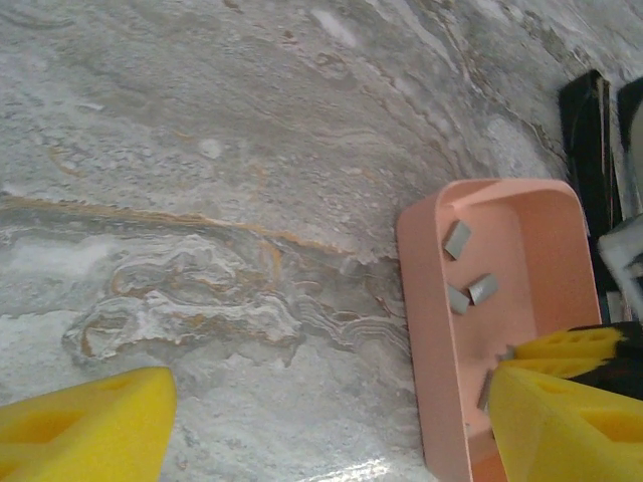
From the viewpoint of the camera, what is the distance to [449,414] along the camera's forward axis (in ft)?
0.681

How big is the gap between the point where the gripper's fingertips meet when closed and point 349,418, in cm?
13.7

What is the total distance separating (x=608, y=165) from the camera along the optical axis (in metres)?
0.317

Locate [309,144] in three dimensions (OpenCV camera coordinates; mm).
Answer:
(-9, -55, 223)

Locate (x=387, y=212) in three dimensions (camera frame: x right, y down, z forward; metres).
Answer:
(0.037, -0.018, 0.242)

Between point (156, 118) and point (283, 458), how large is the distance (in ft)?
0.581

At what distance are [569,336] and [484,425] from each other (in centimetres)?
8.0

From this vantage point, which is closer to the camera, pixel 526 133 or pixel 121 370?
pixel 121 370

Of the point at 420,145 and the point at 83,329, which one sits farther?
the point at 420,145

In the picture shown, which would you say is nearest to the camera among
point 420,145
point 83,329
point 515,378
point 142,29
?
point 515,378

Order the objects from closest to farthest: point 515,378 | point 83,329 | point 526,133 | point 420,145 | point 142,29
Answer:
point 515,378 → point 83,329 → point 142,29 → point 420,145 → point 526,133

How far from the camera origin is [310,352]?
209 millimetres

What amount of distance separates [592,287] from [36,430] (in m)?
0.295

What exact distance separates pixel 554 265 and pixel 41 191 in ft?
0.999

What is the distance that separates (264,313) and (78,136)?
11.7cm

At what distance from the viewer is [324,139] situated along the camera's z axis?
0.227 metres

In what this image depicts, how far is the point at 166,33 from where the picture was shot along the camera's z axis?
0.633 ft

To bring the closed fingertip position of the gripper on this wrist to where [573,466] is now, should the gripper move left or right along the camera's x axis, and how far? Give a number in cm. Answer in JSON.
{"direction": "right", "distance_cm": 3.8}

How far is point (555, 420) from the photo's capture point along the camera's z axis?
67mm

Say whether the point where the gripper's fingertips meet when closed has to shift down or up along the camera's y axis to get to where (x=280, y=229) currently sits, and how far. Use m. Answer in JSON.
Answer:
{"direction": "up", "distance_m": 0.041}

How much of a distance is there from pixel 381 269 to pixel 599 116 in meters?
0.237

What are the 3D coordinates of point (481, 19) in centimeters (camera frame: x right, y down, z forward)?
(12.2, -17.4, 30.6)

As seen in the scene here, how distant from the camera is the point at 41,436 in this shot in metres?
0.071

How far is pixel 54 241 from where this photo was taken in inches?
6.39

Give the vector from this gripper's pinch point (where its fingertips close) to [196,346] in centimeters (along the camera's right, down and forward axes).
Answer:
(-6.2, 1.4, 9.0)

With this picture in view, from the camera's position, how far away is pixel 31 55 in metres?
0.166

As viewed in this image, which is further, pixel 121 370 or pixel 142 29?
pixel 142 29
